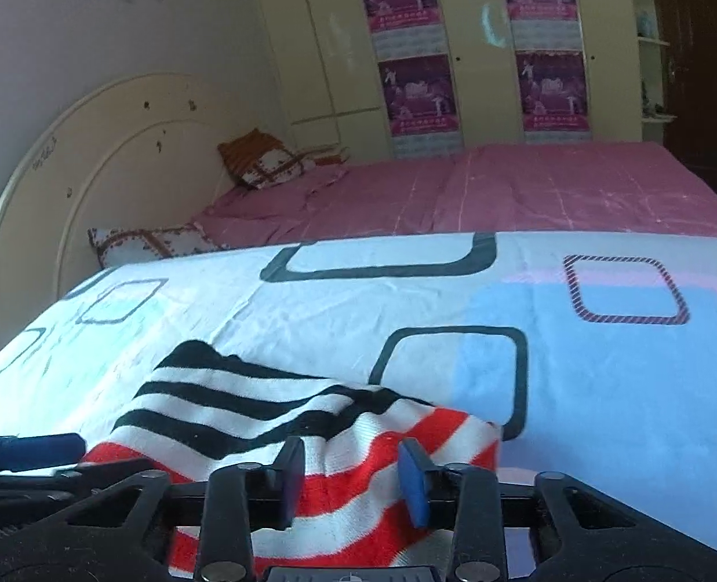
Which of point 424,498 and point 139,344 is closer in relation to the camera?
point 424,498

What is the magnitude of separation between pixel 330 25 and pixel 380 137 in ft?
2.39

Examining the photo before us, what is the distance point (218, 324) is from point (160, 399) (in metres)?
0.16

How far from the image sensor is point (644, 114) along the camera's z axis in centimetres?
205.5

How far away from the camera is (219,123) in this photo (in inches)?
66.64

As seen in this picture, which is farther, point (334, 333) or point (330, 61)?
point (330, 61)

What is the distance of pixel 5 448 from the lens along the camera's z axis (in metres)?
0.15

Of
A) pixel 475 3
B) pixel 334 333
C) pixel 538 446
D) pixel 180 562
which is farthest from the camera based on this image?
pixel 475 3

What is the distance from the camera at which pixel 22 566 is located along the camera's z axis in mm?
40

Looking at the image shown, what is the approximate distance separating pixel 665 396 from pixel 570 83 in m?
2.34

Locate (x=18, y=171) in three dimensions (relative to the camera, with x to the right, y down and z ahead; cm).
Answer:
(-84.9, -33.6, 81.4)

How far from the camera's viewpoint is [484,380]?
26.9cm

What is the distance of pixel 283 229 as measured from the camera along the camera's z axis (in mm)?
1374

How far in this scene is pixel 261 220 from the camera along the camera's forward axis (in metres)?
1.47

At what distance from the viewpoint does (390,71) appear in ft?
7.09

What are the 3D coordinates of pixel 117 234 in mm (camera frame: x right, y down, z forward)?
(-689, -182, 1106)

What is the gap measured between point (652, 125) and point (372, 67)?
1792 mm

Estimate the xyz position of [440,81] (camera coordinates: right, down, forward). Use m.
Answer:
(0.441, -1.155, 2.137)

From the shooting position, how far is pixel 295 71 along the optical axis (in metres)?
2.24

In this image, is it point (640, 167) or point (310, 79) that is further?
point (310, 79)

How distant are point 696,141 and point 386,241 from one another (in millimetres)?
3054

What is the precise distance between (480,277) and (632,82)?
2.37m

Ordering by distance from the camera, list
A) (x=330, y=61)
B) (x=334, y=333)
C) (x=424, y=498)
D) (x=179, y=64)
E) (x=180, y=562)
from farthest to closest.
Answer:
1. (x=330, y=61)
2. (x=179, y=64)
3. (x=334, y=333)
4. (x=180, y=562)
5. (x=424, y=498)
